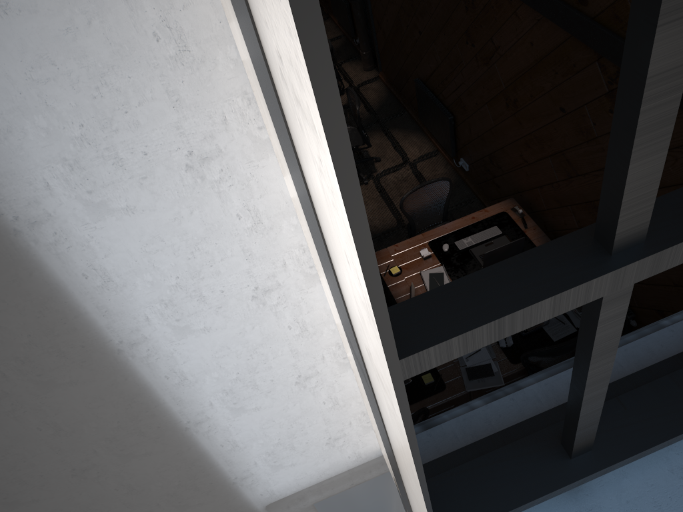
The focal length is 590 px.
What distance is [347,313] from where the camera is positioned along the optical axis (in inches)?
29.2

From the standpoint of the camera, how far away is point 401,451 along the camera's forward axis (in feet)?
2.59

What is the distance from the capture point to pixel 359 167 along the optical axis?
7877 millimetres

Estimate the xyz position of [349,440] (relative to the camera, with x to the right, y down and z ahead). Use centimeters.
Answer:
(2, 56, 179)

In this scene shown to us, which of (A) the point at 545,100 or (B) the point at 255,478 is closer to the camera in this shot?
(B) the point at 255,478

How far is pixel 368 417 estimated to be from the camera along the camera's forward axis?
1.74 m

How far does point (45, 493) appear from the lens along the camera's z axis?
146 cm

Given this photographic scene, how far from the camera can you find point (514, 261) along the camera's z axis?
98 centimetres

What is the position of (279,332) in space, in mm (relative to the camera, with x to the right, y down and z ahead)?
(-142, 174, 1344)

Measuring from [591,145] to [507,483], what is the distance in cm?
353

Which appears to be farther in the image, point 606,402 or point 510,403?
point 510,403

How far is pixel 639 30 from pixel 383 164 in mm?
7184

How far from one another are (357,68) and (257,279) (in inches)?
351

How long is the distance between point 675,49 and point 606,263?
354 mm

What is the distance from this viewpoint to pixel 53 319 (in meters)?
1.11

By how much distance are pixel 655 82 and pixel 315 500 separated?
1.70m

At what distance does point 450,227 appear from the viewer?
5805 millimetres

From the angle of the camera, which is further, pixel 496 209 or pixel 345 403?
pixel 496 209

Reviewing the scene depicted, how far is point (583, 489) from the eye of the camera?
170 cm

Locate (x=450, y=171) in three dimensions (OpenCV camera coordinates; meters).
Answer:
(1.38, -1.07, 7.47)

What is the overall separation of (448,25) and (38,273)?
583 cm

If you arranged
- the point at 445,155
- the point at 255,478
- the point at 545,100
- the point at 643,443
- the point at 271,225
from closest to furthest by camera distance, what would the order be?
the point at 271,225 → the point at 643,443 → the point at 255,478 → the point at 545,100 → the point at 445,155

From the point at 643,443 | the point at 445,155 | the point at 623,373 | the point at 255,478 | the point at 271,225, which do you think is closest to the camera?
the point at 271,225
